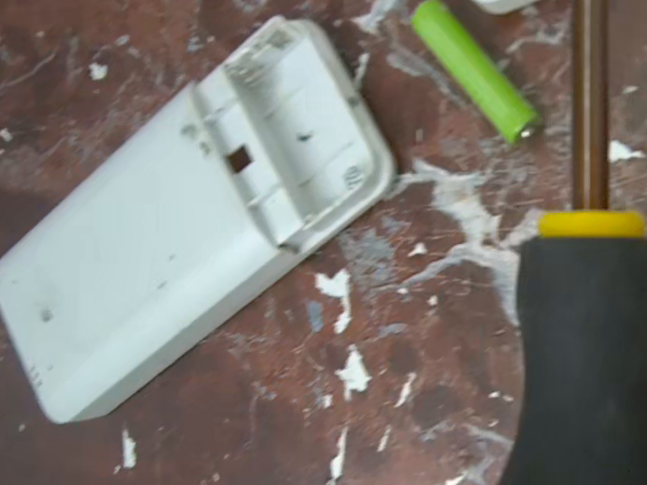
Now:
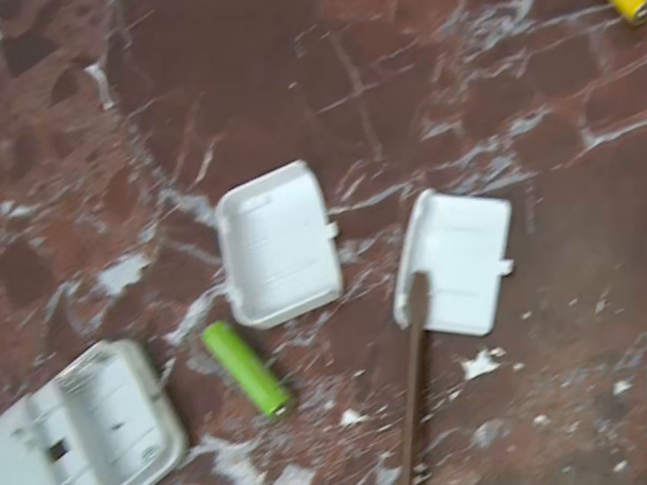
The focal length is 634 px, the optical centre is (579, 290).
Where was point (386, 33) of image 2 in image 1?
out of view
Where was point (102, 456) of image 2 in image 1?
[292, 173]
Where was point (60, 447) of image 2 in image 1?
[241, 155]
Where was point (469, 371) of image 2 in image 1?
out of view
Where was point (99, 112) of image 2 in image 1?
out of view
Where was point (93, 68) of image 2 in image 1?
out of view
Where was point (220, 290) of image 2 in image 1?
out of view
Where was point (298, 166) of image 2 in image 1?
out of view
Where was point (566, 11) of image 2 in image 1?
out of view
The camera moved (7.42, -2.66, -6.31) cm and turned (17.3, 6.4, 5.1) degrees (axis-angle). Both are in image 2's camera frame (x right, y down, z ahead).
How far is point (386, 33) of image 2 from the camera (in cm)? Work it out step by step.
Match in image 1: out of view, so can't triangulate
Depth ~ 27.4 cm
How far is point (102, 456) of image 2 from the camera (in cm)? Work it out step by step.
Match in image 1: (292, 173)
Lens distortion: small, but non-square pixels can throw off triangulation
Depth ~ 22.5 cm
